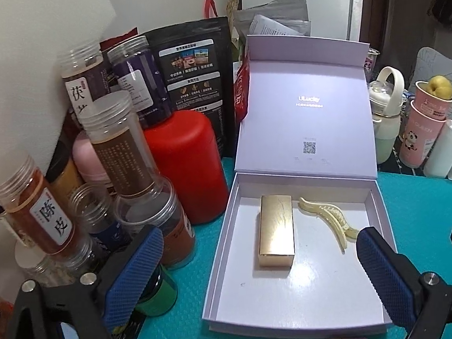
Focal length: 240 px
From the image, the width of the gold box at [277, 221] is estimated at 4.4cm.
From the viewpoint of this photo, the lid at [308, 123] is 38.1cm away.
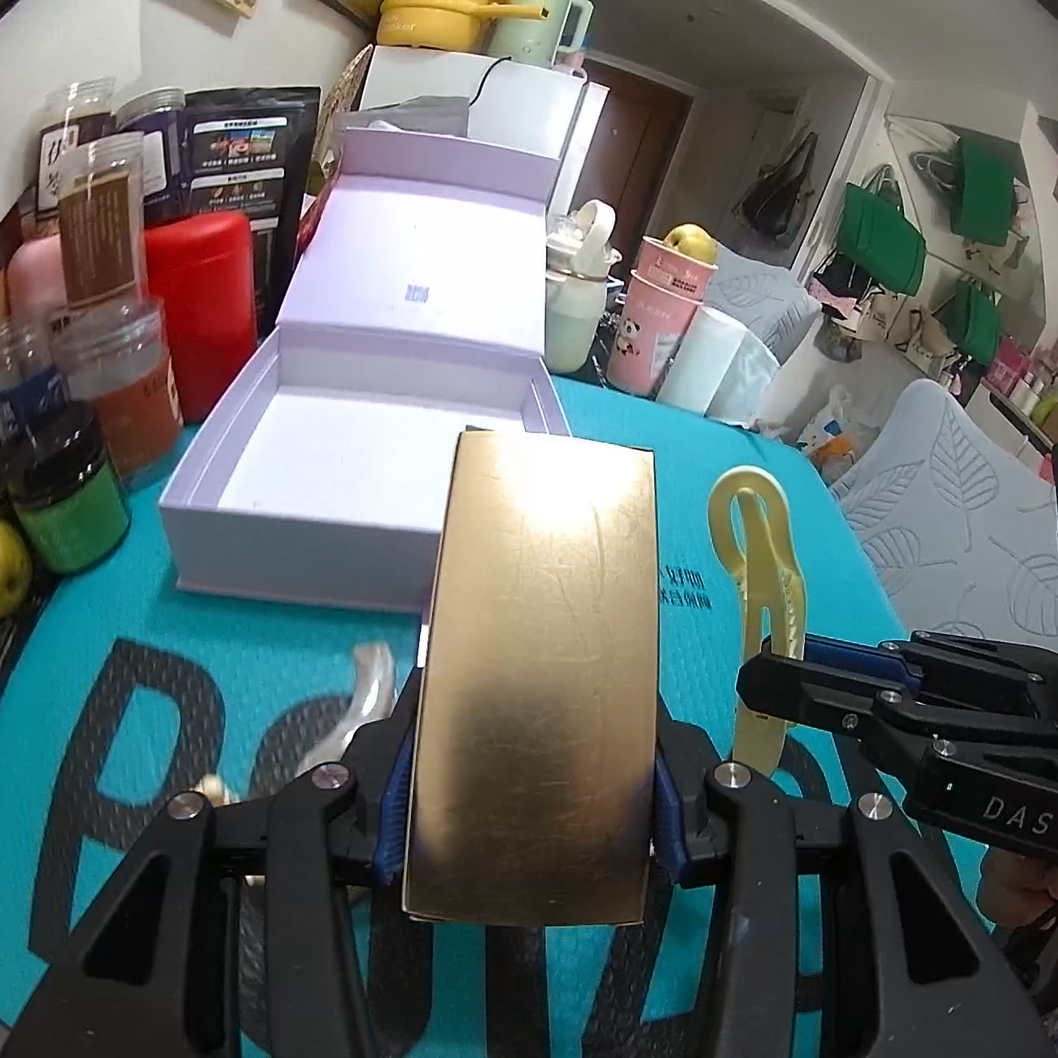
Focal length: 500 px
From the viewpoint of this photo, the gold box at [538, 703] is 8.5cm away.
